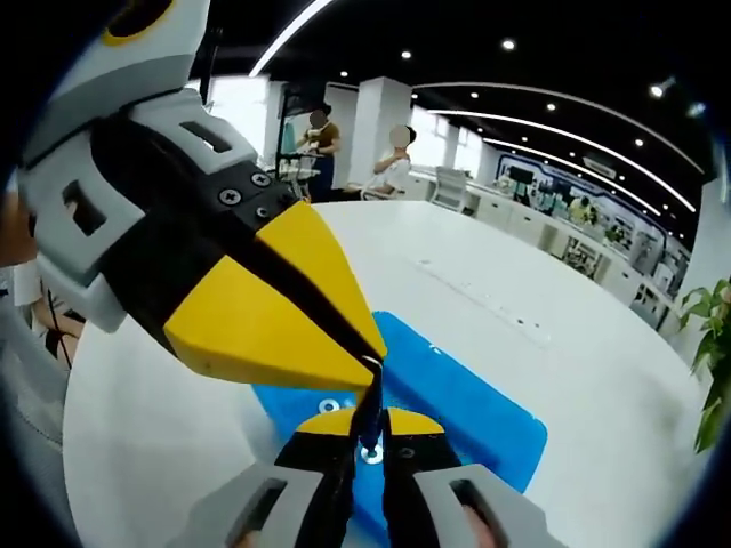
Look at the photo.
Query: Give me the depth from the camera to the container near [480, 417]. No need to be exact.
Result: Approx. 0.15 m
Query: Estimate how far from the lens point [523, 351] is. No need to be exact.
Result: Approx. 0.26 m
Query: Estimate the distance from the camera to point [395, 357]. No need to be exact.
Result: Approx. 0.20 m
